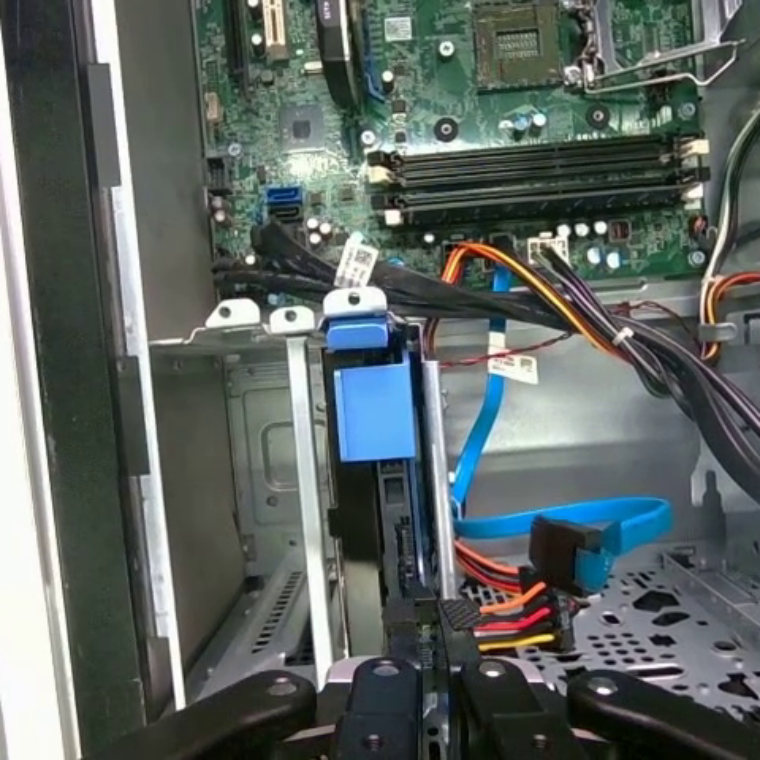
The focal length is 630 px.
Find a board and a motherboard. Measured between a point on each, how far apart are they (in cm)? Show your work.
Board: pixel (276, 133), depth ≈ 31.1 cm
Motherboard: pixel (410, 125), depth ≈ 31.0 cm
Difference in the image plane ≈ 6.7 cm
Depth difference = 31.1 − 31.0 = 0.1 cm
Distance = √(difference in the image plane² + depth difference²) = √(6.7² + 0.1²) = 6.7 cm
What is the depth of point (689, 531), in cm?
33.2
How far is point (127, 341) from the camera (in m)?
0.17
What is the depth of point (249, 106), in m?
0.31
